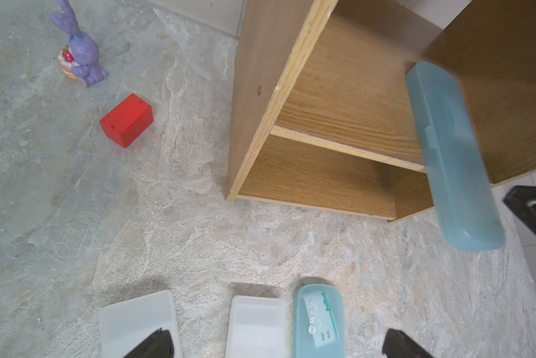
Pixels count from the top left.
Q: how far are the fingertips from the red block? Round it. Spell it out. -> Thirty-one centimetres.
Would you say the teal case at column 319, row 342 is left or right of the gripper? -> Right.
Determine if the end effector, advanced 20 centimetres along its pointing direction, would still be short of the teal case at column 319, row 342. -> No.
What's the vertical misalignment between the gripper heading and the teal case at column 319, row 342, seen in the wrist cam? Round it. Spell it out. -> Down: twenty centimetres.
